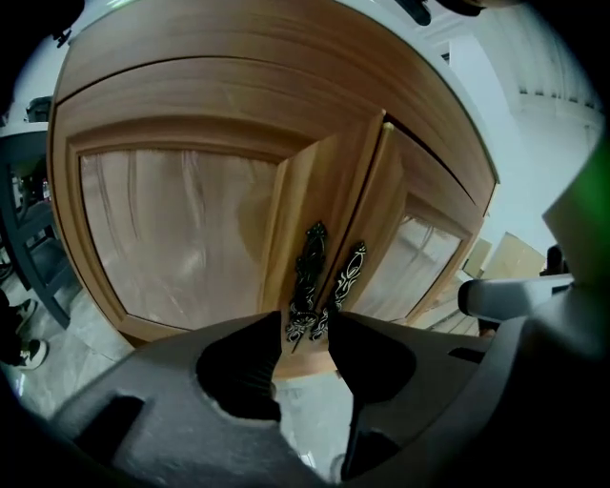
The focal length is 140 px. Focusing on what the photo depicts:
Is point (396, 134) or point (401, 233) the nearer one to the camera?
point (396, 134)

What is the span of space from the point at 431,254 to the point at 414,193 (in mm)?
110

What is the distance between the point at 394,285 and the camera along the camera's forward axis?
0.166 m

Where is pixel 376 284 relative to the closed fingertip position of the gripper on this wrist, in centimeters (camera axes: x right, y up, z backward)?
(7.6, 0.3, -4.5)

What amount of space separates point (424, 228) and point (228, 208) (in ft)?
0.602

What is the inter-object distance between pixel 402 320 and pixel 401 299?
0.097 meters

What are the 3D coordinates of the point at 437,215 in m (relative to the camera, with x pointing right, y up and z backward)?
(0.138, 0.027, -0.117)

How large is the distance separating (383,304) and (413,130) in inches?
8.21

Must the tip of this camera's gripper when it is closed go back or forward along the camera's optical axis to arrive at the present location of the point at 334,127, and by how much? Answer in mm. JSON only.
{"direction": "back", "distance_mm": 42}

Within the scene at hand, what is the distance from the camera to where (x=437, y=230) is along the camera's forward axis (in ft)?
0.429

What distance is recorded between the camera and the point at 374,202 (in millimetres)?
90

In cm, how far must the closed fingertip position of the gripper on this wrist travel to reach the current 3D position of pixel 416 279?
16.4

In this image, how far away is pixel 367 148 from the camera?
2.95 inches

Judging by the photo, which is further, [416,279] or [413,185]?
[416,279]

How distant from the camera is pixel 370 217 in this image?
0.095 meters

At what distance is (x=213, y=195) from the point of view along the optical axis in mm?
94

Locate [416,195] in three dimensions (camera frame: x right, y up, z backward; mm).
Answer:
(90, 38, -98)

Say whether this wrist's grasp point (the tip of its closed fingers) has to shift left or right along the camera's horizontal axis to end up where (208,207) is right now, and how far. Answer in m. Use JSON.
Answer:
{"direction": "left", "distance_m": 0.082}

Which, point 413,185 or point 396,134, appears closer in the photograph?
point 396,134

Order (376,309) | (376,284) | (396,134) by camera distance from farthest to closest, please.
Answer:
(376,309), (376,284), (396,134)

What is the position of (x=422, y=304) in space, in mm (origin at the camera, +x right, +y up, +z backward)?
(226, -120, -219)

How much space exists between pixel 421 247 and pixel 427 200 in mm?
62

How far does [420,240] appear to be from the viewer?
133 mm

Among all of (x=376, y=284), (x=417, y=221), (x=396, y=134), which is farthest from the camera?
(x=376, y=284)

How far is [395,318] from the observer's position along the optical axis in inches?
8.95

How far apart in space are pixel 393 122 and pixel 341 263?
10.6 centimetres

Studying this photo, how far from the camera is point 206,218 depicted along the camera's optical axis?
0.100 m
